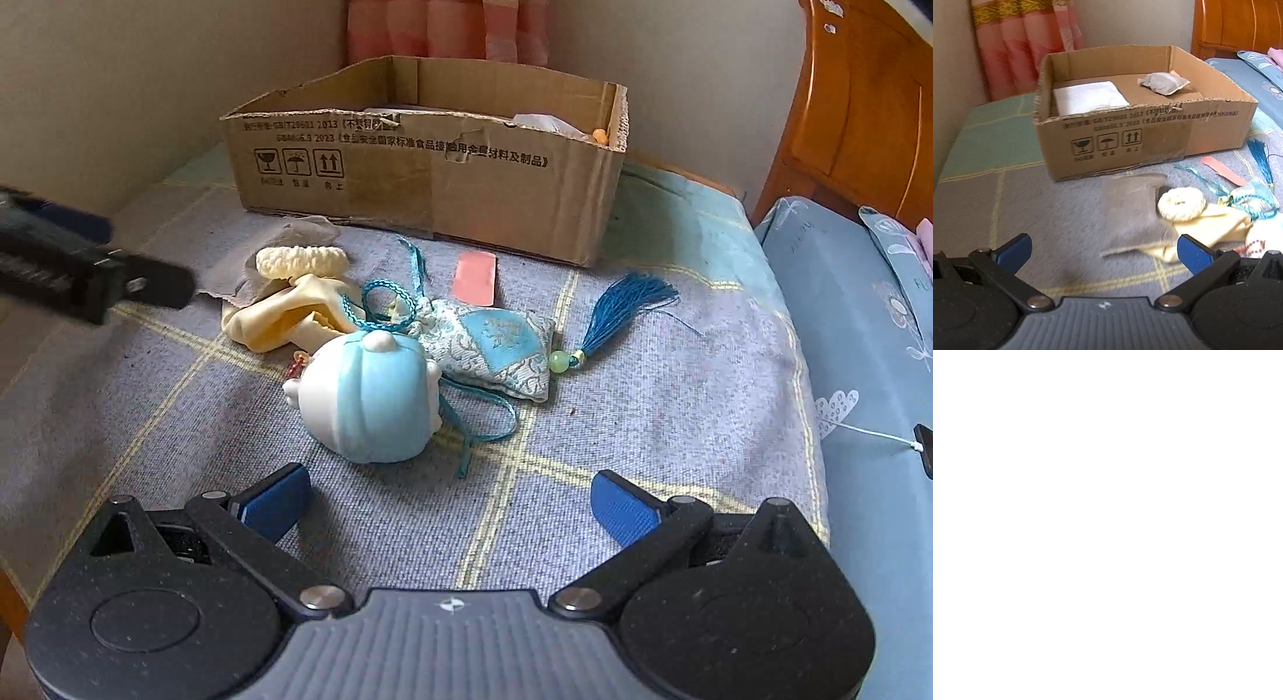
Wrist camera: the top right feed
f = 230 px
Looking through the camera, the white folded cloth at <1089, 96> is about 31.1 cm away.
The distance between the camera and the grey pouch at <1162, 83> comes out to 32.4 cm.
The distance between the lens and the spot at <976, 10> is 41.2 cm.
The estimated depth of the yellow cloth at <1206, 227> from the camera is 16.4 cm.
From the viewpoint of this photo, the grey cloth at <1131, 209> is 18.6 cm away.
